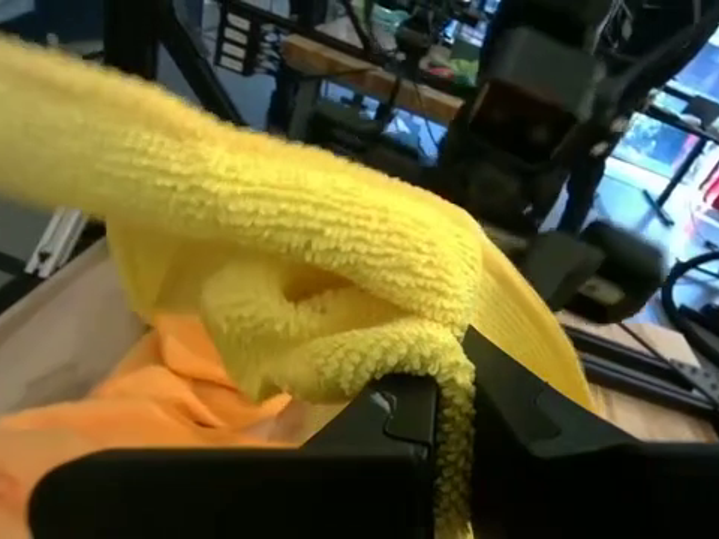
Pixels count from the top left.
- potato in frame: NO
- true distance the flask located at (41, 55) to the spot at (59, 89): Can't see any flask
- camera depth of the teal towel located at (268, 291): Not in view
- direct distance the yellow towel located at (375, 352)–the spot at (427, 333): 1.0 cm
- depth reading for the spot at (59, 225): 46.6 cm
